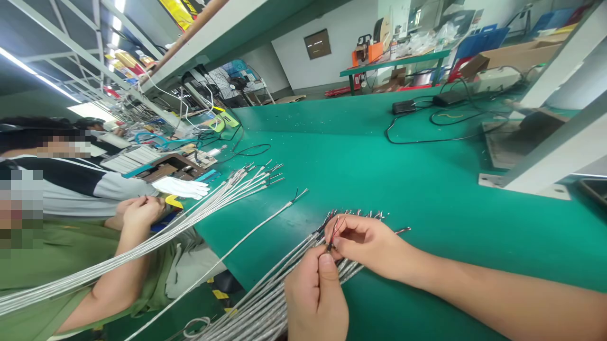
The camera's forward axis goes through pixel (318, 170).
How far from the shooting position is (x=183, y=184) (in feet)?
1.62

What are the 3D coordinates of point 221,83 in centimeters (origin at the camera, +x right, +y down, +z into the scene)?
(-103.6, -123.0, 158.6)

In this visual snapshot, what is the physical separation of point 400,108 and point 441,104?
155 millimetres

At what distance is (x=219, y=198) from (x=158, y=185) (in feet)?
0.73

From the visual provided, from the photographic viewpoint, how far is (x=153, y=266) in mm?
486

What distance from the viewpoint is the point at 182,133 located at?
1154 millimetres

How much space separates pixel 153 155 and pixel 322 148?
52.8 centimetres

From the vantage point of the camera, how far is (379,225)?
192 mm

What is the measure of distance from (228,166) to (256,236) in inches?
17.44

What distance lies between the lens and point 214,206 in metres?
0.42

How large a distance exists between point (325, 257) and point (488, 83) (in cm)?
89.2

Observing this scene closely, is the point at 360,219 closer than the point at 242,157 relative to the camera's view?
Yes

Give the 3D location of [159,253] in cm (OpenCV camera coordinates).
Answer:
(-59.0, 40.8, 55.1)

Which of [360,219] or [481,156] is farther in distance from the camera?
[481,156]

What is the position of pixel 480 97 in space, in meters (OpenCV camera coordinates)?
(0.564, -0.339, 0.522)

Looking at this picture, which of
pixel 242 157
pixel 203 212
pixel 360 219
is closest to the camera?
pixel 360 219

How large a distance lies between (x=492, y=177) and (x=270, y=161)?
582 millimetres

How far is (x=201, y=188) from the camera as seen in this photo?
51.1 cm

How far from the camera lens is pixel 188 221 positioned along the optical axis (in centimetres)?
38.9

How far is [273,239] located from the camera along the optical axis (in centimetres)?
29.8

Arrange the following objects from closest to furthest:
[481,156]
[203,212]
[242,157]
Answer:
[481,156]
[203,212]
[242,157]

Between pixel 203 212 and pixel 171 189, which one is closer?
pixel 203 212

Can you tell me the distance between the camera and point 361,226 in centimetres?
19.7
